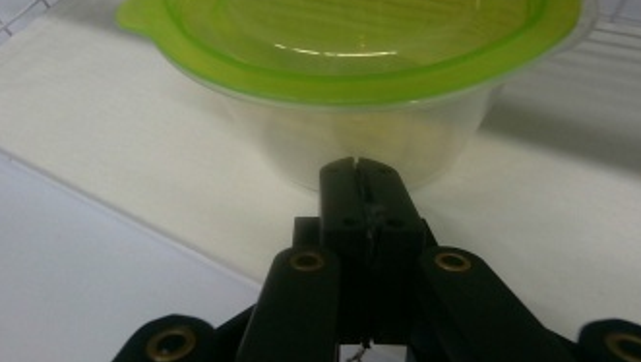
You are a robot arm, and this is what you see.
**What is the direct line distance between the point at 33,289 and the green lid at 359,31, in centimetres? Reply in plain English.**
roughly 16.3 cm

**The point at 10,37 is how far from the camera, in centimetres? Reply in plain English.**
Close to 21.2 cm.

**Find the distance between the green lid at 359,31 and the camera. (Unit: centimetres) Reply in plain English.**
About 18.6 cm from the camera.

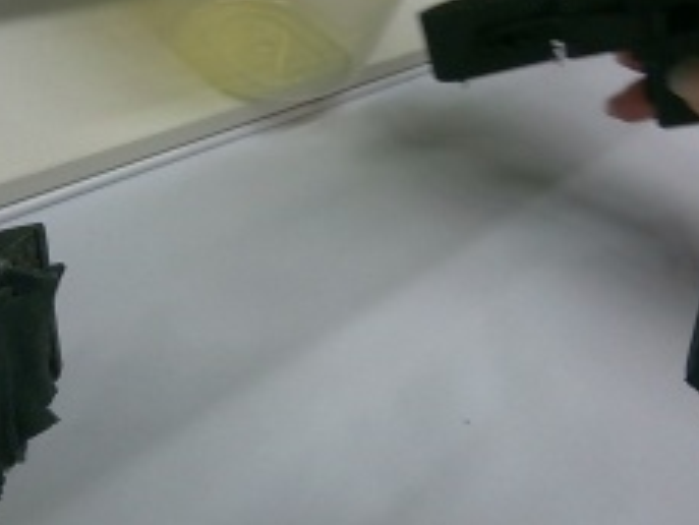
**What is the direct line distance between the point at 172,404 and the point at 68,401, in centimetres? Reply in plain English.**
roughly 2.5 cm

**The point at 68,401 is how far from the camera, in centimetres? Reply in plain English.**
Close to 15.9 cm.

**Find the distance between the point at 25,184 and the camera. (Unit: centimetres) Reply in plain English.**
About 18.6 cm from the camera.

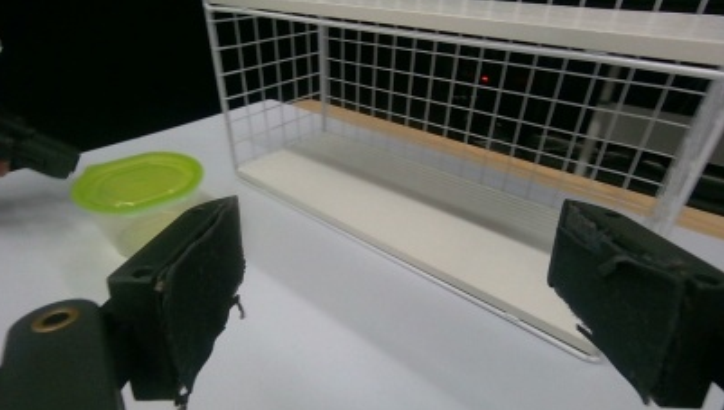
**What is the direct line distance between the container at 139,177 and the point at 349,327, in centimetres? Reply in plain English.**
roughly 22.7 cm

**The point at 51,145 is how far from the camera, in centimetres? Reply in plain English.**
Close to 35.8 cm.

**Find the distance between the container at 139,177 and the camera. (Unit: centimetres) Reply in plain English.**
About 34.4 cm from the camera.

